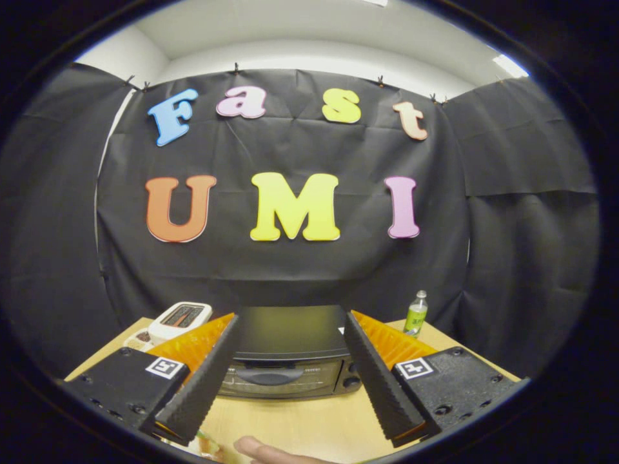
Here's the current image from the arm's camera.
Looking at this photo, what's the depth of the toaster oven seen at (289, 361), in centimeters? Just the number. 26.5
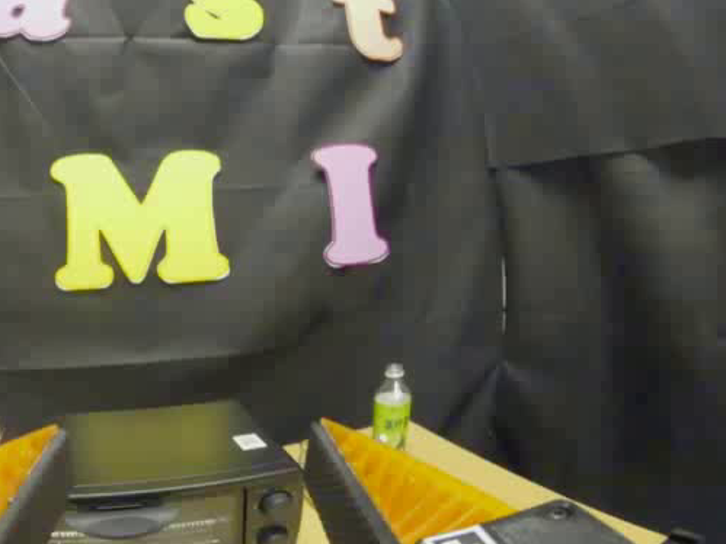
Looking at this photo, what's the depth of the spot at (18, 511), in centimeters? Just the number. 7.2
